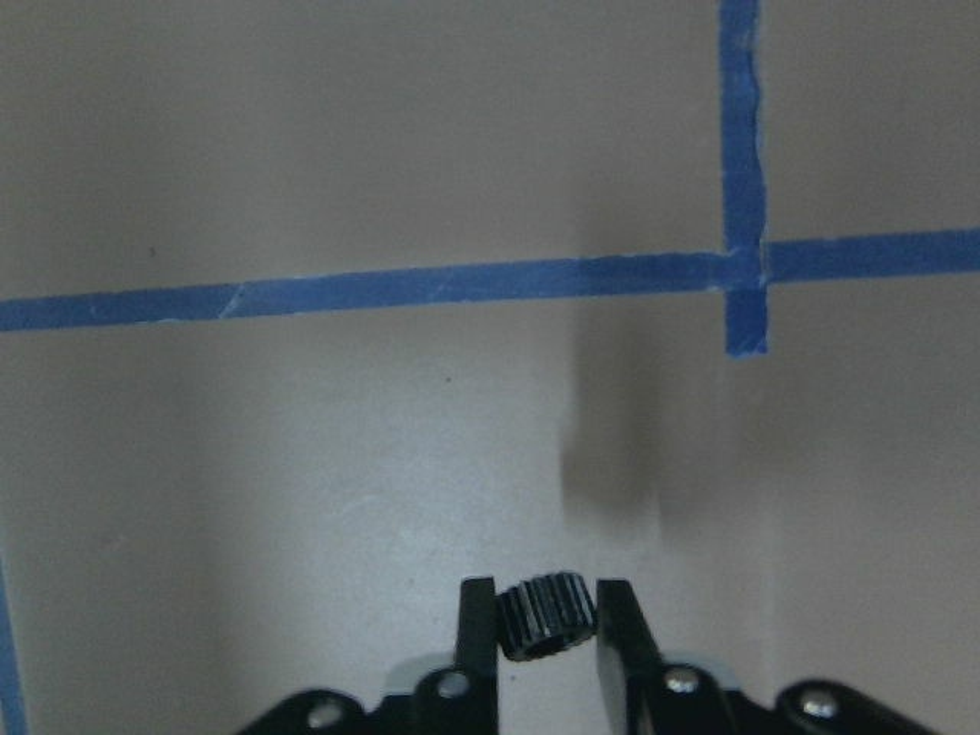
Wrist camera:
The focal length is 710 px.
wrist frame vert delta from the gripper axis to the small black toothed bearing gear: Up by 0.013 meters
